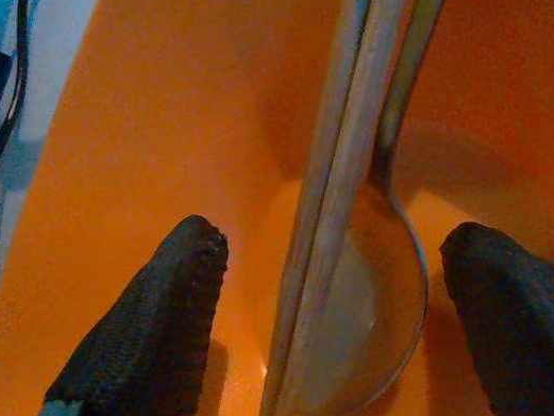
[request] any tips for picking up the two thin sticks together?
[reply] close the grip gently around both at once so they don't roll apart.
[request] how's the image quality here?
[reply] a bit grainy and soft
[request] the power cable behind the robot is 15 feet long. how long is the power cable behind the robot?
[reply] 15 feet
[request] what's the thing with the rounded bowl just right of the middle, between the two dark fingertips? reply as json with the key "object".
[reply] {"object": "spoon"}
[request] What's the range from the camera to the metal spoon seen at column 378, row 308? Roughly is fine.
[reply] 4 inches.
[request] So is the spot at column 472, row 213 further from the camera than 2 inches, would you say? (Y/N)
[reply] Y.
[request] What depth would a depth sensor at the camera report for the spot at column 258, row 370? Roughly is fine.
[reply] 5 inches.
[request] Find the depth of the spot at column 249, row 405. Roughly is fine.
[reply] 5 inches.
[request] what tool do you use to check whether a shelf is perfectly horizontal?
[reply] a spirit level
